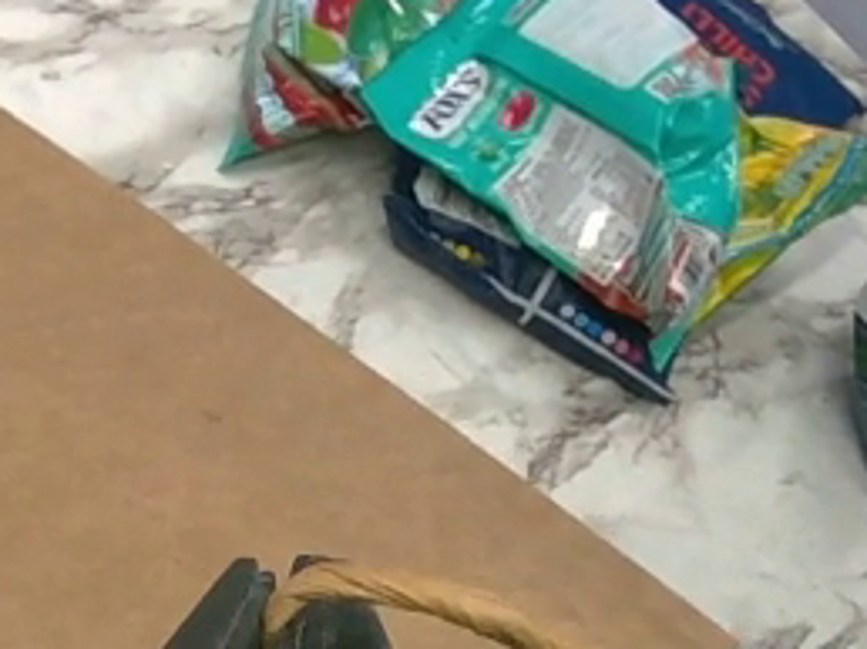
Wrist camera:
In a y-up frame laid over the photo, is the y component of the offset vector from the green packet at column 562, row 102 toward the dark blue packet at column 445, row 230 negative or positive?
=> Negative.
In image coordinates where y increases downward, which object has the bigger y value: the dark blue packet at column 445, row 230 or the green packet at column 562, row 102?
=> The dark blue packet.
